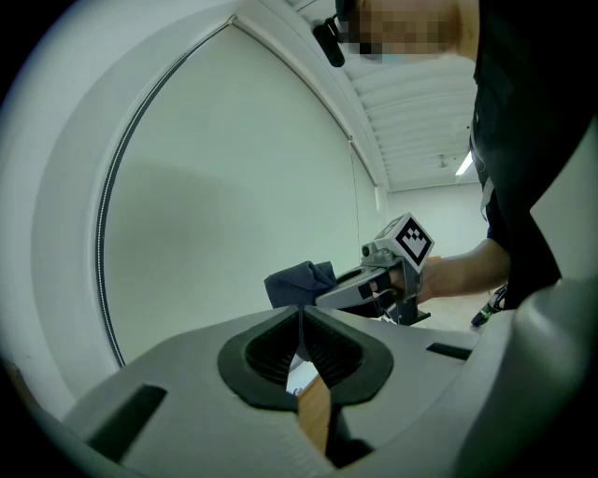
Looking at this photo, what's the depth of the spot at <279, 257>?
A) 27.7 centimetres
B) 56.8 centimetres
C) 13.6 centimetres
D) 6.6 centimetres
B
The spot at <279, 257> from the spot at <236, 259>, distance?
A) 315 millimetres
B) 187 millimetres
B
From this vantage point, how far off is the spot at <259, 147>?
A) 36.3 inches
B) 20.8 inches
B
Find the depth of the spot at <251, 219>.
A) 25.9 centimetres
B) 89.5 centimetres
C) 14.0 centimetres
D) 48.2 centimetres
D
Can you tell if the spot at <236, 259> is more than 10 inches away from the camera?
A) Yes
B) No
A
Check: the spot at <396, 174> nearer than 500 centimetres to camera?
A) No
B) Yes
B
